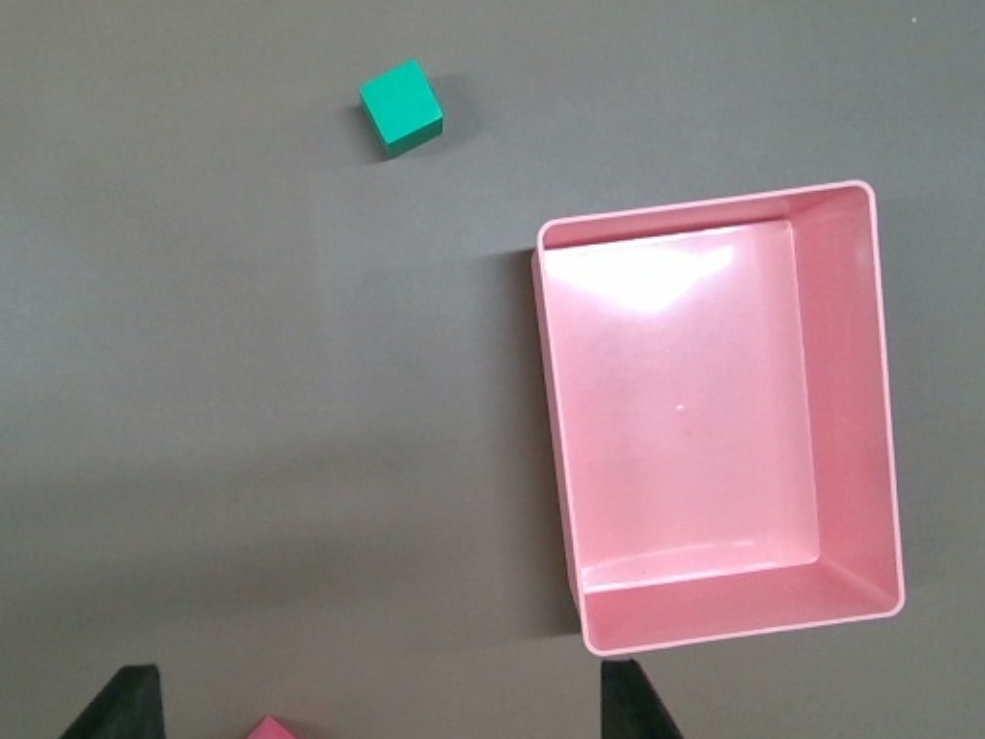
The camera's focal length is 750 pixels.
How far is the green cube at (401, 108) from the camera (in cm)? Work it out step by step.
Real span ≈ 5.3 cm
Opposite edges: (372, 123), (434, 92)
Span in the image = sqrt((434 - 372)^2 + (123 - 92)^2) = 69 px
Depth = focal length * real span / span in the image = 750 * 5.3 / 69 = 57.6 cm
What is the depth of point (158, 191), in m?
0.620
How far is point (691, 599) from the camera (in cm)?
61.6
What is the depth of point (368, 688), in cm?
65.9
